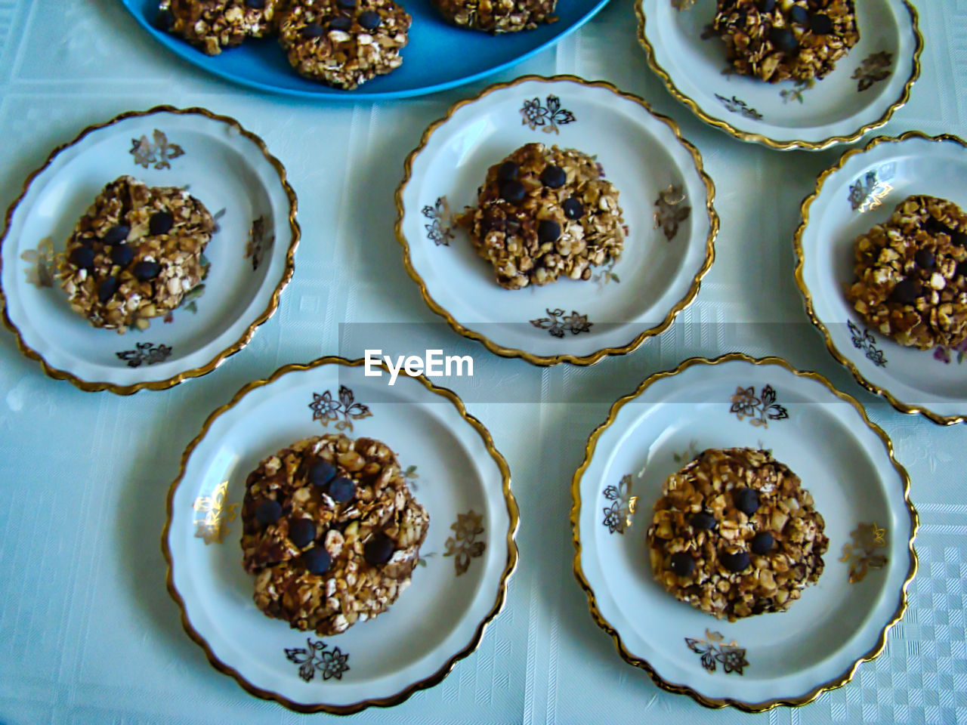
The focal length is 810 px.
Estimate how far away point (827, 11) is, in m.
0.453
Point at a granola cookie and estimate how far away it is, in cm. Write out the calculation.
Position in the image: (331, 532)
Opposite edges: (311, 629), (348, 438)
Apparent span = sqrt((348 - 311)^2 + (629 - 438)^2) = 195 px
Real span ≈ 9.0 cm
Depth = focal length * real span / apparent span = 810 * 9.0 / 195 = 37.4 cm
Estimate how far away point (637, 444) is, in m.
0.411
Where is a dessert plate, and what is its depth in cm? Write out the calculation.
Position in the image: (446, 549)
Opposite edges: (187, 630), (492, 448)
Apparent span = sqrt((492 - 187)^2 + (630 - 448)^2) = 355 px
Real span ≈ 17.2 cm
Depth = focal length * real span / apparent span = 810 * 17.2 / 355 = 39.2 cm
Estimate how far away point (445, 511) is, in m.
0.402
